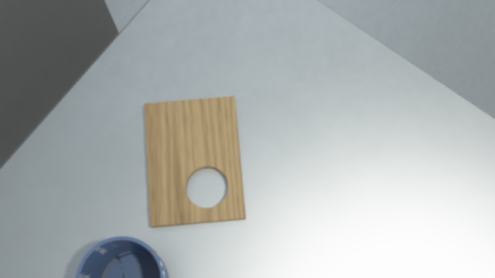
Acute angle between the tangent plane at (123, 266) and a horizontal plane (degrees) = 0
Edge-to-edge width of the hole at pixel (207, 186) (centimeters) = 4.5
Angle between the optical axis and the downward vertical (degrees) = 15
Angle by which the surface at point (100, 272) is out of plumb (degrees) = 6
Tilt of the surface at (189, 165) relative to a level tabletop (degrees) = 0
